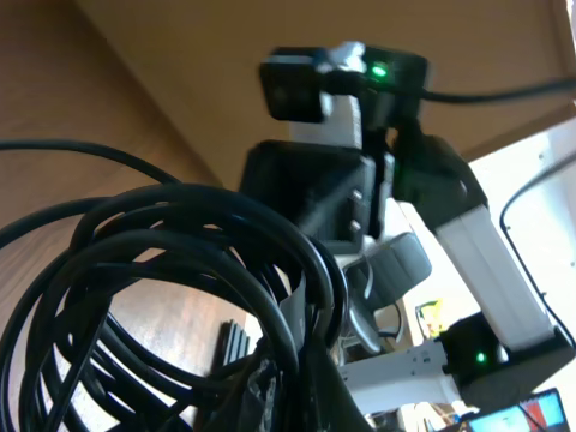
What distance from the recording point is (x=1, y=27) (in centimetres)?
57.1

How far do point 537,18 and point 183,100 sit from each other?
0.71m

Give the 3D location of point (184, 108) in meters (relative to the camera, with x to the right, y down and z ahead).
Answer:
(-0.227, -0.235, 0.862)

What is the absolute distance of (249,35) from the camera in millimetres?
764

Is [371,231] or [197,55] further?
[197,55]

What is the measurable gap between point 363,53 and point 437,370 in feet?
1.18

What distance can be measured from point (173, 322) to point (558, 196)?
10.313ft

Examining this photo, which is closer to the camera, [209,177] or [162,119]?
[162,119]

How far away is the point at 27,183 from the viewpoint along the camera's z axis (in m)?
0.49

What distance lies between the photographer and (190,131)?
89.1 cm

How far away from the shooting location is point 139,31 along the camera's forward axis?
2.553 feet

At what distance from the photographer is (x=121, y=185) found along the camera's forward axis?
2.117 ft

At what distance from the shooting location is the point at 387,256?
273.3 centimetres

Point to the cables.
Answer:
[191, 276]

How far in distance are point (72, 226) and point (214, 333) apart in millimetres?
298

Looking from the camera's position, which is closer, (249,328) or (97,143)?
(97,143)

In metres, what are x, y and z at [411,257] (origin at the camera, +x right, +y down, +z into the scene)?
(0.885, 0.298, 2.773)

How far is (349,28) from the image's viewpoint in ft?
2.42
